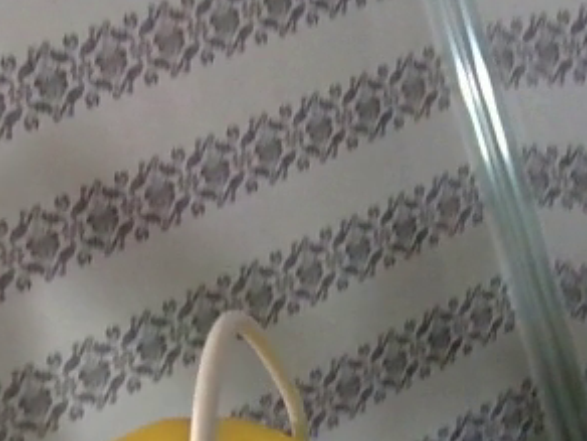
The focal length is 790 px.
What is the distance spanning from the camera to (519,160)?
0.88m

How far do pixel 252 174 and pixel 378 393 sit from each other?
28.2 cm

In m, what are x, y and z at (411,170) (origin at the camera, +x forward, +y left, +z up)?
(0.864, -0.122, 0.055)

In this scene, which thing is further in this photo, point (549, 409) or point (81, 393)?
point (549, 409)

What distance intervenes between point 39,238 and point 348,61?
1.173ft

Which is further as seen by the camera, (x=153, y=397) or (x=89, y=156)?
(x=153, y=397)

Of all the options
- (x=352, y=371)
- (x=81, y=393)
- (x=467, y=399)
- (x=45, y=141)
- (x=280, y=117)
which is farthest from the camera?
(x=467, y=399)

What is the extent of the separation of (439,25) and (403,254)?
0.25 m

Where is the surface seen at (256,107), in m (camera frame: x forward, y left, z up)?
(0.778, 0.038, 0.111)

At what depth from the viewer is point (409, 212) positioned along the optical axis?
86.9 cm

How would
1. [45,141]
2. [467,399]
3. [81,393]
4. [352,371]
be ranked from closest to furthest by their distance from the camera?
[45,141]
[81,393]
[352,371]
[467,399]

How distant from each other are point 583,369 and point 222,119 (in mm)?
506

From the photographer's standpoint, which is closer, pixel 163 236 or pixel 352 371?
pixel 163 236

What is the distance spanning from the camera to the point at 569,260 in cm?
89.1

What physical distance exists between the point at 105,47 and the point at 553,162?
46.9 cm

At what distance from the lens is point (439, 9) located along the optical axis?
0.84m

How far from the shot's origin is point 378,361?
34.53 inches

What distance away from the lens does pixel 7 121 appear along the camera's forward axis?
0.68 metres

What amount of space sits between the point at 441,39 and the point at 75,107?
0.40 meters

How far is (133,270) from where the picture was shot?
746 millimetres

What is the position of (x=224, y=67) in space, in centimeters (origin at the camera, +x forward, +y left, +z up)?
(75.9, 6.8, 14.8)

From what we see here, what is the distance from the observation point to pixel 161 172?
74.5 centimetres

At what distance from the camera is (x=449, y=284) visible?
0.90m
